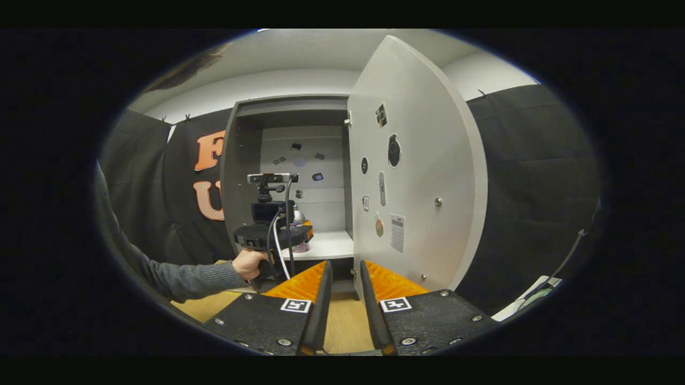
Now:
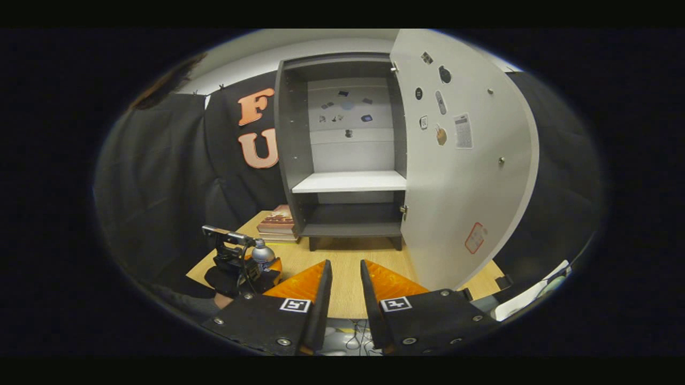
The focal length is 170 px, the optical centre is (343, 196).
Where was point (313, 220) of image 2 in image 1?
[265, 281]
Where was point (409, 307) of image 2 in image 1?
on the gripper
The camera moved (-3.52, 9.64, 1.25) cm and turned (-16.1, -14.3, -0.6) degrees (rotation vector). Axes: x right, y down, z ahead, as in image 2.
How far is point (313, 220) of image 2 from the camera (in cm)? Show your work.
Match in image 1: (265, 281)
Lens distortion: too large to triangulate
Estimated depth ≈ 69.3 cm
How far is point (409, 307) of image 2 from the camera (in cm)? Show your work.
Match in image 1: it moves with the camera, so can't triangulate
Estimated depth ≈ 6.2 cm
